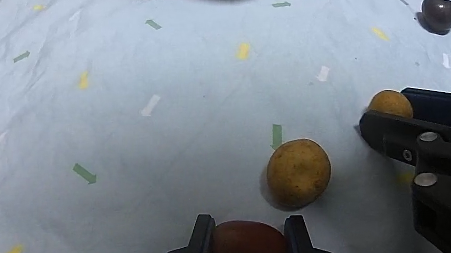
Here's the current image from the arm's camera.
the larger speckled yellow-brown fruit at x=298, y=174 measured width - 26 millimeters
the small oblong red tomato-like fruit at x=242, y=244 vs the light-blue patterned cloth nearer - The small oblong red tomato-like fruit
